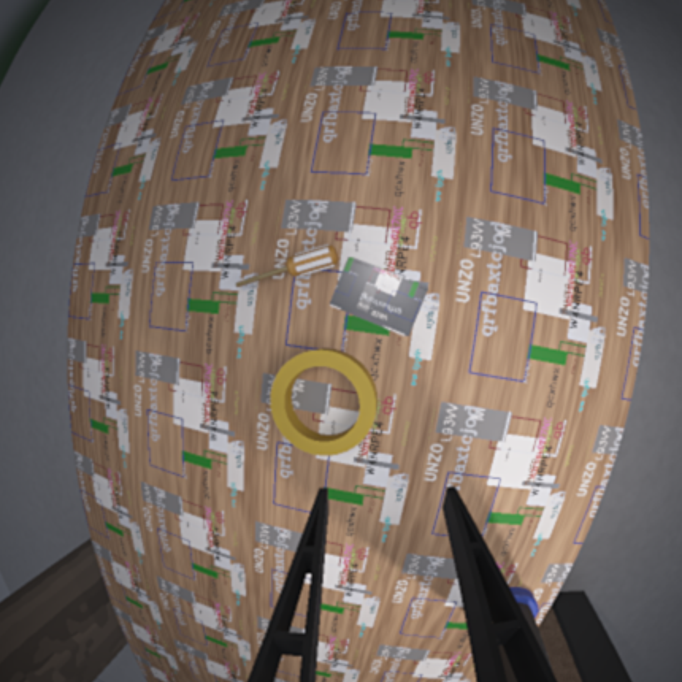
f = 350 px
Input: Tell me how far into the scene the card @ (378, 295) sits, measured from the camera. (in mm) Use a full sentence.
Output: Seen from the camera, the card @ (378, 295) lies at a depth of 340 mm.
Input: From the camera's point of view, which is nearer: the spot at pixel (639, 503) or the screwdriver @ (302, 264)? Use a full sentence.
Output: Checking the spot at pixel (639, 503) against the screwdriver @ (302, 264), the one with less depth is the screwdriver @ (302, 264).
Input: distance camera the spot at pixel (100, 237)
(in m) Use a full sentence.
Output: The spot at pixel (100, 237) lies at roughly 0.408 m from the camera.
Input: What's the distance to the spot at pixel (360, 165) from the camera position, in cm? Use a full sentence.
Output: Seen from the camera, the spot at pixel (360, 165) lies at a depth of 33.7 cm.
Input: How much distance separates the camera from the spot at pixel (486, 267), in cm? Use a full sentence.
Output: The distance from the camera to the spot at pixel (486, 267) is 31.9 cm.
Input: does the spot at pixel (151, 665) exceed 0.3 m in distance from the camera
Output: yes
